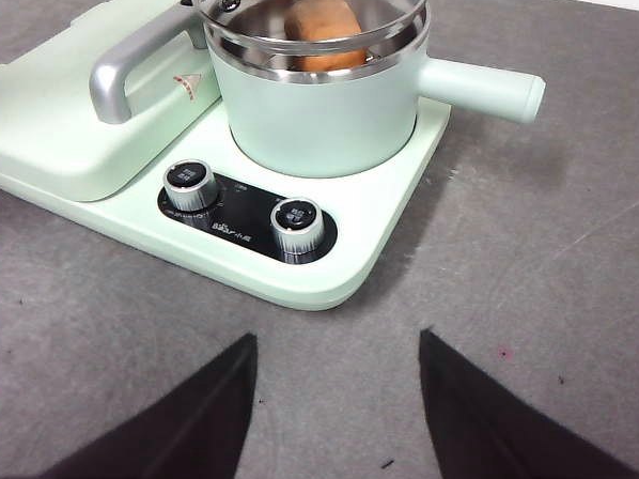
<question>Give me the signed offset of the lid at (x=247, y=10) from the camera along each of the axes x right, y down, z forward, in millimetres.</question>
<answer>[-64, -162, 352]</answer>
